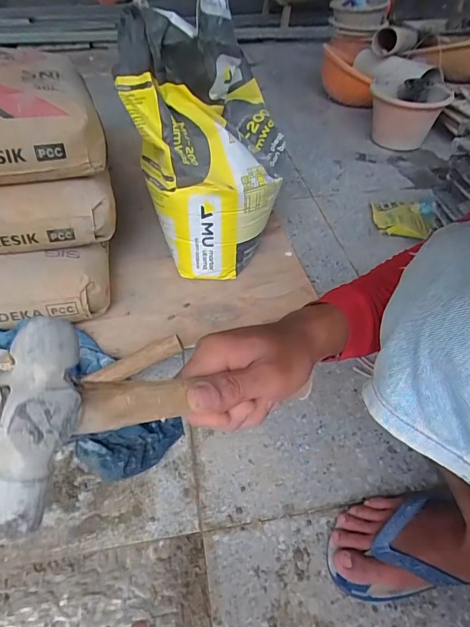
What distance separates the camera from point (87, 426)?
0.209 metres

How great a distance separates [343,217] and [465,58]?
798 mm

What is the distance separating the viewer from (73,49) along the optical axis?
2033 mm

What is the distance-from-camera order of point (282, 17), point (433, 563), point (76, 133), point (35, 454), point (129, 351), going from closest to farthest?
point (35, 454)
point (433, 563)
point (76, 133)
point (129, 351)
point (282, 17)

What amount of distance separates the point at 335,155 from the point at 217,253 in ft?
2.261

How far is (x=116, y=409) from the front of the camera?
0.222 meters

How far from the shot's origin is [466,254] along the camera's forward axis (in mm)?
248

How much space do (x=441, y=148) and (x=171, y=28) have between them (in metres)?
0.963

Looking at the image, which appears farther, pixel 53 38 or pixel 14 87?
pixel 53 38

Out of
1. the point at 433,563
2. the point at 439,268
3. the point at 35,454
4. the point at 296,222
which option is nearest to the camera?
the point at 35,454

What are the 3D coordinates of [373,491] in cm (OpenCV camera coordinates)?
(19.6, 25.2, 58.5)

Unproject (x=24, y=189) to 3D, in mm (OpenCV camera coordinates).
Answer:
(-349, -205, 683)

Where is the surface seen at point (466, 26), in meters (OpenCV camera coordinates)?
(0.949, -1.179, 1.691)

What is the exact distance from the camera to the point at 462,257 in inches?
9.78

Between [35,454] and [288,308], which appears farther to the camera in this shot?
[288,308]

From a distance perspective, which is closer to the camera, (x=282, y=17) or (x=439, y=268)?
(x=439, y=268)

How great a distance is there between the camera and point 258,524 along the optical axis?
1.822ft

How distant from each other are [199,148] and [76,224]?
0.266 m

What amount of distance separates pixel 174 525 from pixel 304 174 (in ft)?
3.218

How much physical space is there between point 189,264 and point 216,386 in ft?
2.005

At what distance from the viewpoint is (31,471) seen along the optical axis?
0.183 metres

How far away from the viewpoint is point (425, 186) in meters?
1.162

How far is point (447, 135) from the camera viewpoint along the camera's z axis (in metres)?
1.286
